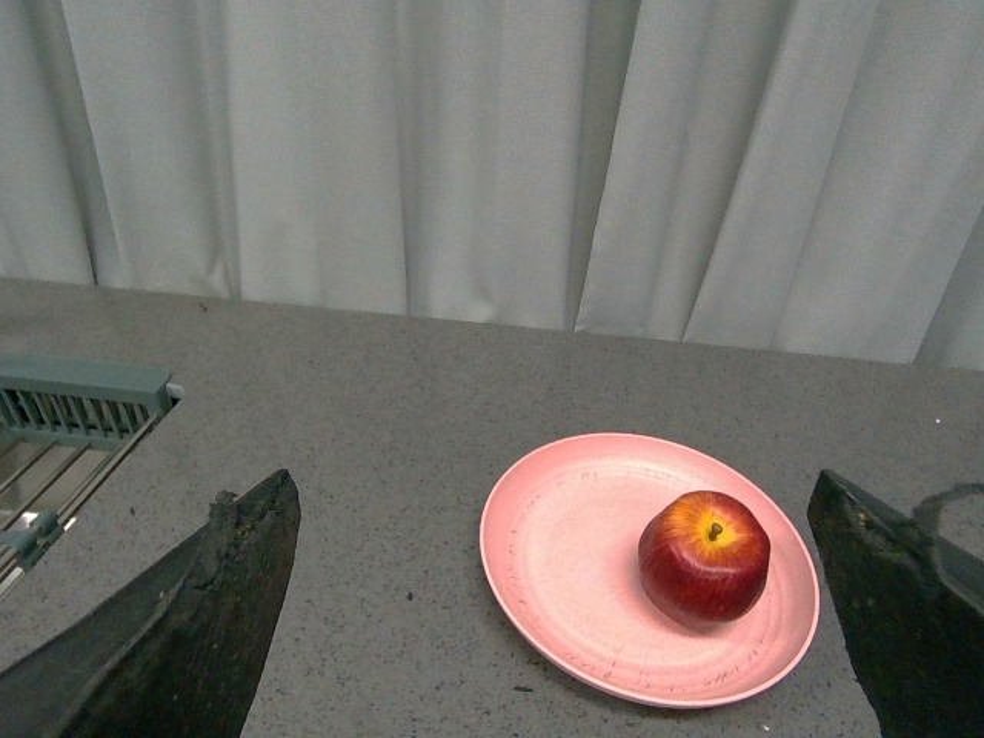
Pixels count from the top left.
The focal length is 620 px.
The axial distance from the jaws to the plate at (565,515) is 277 millimeters.
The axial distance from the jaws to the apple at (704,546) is 187 millimeters.
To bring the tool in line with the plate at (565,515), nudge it right.
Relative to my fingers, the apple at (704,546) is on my right.
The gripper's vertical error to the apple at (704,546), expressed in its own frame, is 203 millimeters down.
